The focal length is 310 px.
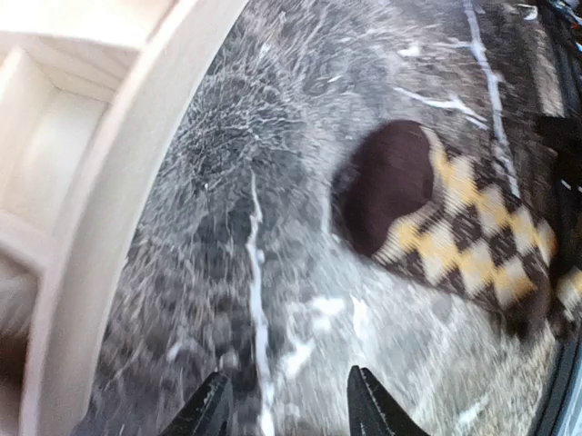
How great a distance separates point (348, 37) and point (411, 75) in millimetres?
44

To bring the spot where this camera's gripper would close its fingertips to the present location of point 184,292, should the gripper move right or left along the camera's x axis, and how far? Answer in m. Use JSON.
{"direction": "left", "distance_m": 0.046}

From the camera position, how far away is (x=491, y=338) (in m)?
0.15

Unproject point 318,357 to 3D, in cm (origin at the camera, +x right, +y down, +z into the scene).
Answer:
(1.6, 6.4, 13.5)

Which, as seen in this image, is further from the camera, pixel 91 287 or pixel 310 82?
pixel 310 82

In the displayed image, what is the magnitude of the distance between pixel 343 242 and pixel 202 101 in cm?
9.6

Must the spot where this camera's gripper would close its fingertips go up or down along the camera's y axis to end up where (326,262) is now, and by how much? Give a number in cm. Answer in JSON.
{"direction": "up", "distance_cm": 3.4}

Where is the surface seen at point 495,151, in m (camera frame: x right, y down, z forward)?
(0.137, -0.044, 0.167)

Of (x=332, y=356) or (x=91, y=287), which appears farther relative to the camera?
(x=332, y=356)

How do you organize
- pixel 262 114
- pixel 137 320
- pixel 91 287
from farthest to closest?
pixel 262 114, pixel 137 320, pixel 91 287

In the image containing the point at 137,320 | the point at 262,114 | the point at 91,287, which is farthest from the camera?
the point at 262,114

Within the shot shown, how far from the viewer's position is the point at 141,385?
0.395ft

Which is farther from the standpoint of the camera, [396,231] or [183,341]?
[396,231]

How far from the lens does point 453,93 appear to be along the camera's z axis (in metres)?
0.17

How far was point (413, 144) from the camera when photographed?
152mm

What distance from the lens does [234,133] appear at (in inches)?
5.60

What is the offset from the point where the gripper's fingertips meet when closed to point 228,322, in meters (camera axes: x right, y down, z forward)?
(-0.027, -0.009, 0.039)

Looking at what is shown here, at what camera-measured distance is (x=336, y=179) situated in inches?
5.79

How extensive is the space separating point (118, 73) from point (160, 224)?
6.9cm

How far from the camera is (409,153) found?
15.1 cm

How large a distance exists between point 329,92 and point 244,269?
99mm

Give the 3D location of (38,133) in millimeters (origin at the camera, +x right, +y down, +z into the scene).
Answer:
(-131, -45, 127)

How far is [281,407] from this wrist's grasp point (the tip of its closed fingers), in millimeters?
51

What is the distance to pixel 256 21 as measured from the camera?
0.502ft

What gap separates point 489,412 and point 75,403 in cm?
23.5

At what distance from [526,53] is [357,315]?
27.2 cm

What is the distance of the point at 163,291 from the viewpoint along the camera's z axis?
0.13m
